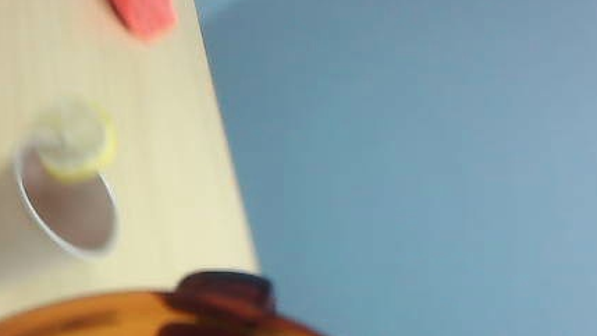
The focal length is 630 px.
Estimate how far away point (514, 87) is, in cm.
180.3
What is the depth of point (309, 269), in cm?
197.7
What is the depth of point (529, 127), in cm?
174.3
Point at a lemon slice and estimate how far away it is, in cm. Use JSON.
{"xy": [74, 140], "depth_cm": 36.9}
